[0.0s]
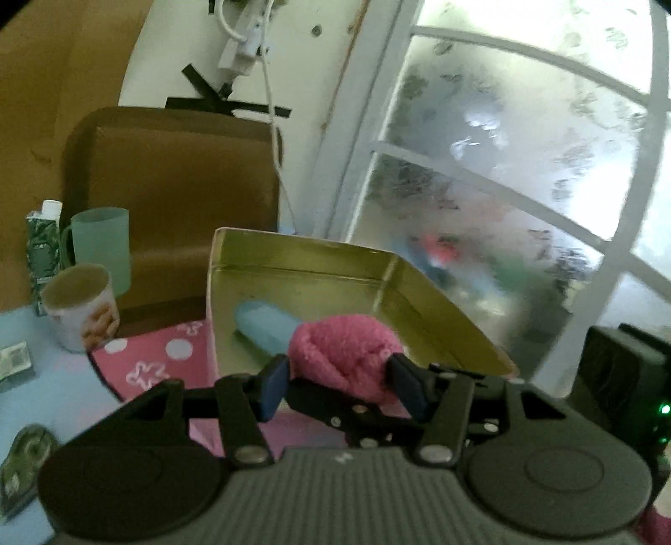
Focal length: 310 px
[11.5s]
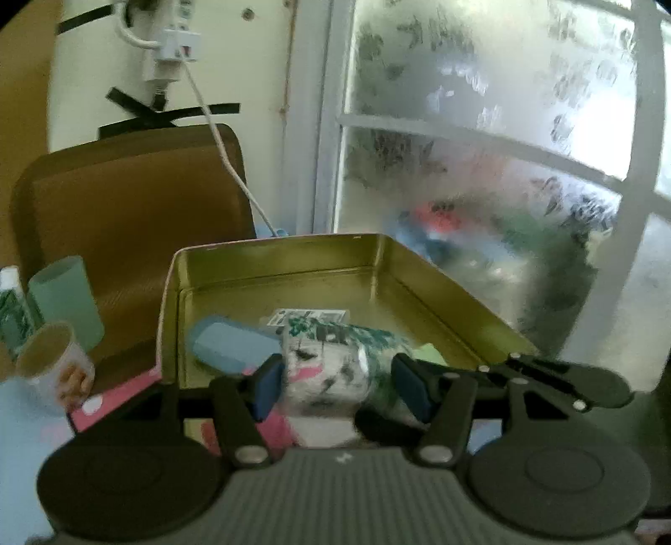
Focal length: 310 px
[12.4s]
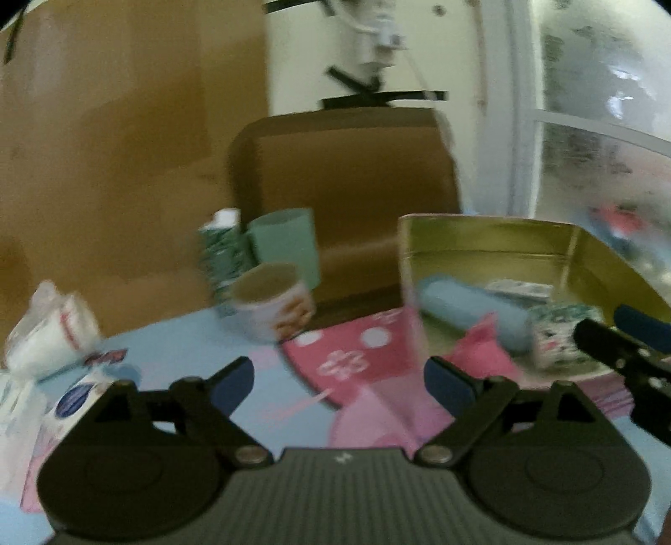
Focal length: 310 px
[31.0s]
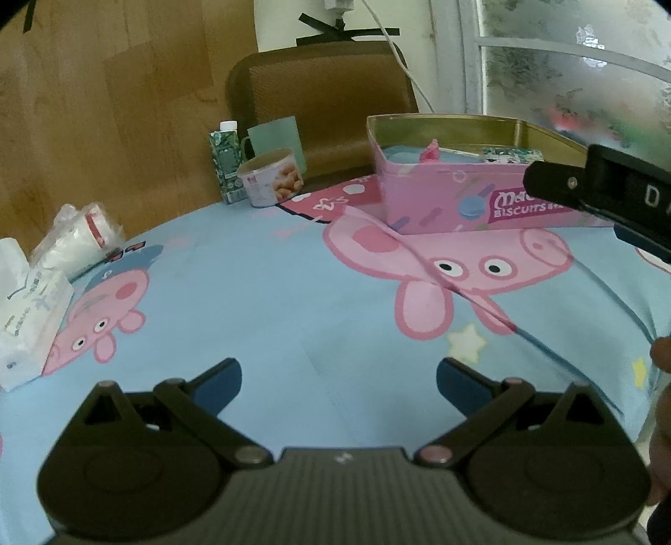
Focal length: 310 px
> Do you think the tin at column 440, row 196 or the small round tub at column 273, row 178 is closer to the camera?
The tin
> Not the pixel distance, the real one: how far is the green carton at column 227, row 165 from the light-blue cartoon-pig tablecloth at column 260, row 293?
27.8 cm
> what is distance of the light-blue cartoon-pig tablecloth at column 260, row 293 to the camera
23.5 cm
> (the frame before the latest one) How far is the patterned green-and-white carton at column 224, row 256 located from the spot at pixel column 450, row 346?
27.2 cm
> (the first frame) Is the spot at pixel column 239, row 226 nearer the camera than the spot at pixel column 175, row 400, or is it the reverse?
The spot at pixel column 175, row 400
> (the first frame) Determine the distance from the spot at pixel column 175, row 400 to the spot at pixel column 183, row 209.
39.0 cm
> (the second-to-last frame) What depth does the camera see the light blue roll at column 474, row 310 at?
28.2 cm
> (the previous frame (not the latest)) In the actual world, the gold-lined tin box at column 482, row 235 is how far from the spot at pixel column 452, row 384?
36.6 cm
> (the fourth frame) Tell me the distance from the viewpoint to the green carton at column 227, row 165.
41.6 cm
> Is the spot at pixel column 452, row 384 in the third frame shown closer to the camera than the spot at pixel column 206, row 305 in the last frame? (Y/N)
Y
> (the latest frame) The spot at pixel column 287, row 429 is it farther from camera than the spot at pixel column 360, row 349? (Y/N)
N
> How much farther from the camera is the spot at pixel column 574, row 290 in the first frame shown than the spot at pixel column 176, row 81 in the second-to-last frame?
10.4 cm
